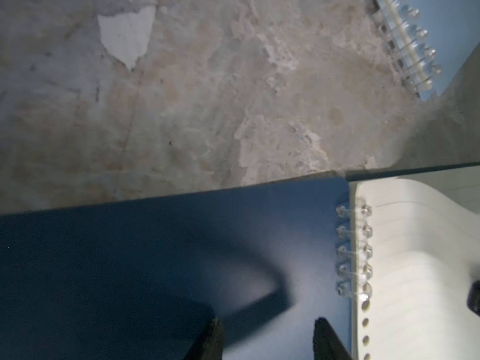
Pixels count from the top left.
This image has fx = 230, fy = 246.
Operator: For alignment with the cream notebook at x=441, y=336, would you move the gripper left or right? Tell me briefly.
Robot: Right.
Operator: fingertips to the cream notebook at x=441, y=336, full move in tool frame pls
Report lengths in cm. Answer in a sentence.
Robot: Shift 10.7 centimeters to the right, 4.7 centimeters down and 2.6 centimeters forward.
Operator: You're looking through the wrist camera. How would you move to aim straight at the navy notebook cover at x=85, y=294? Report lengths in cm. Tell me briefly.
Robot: 6.1 centimeters to the left and 2.6 centimeters up.
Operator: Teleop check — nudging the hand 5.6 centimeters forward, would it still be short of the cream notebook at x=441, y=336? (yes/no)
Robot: No
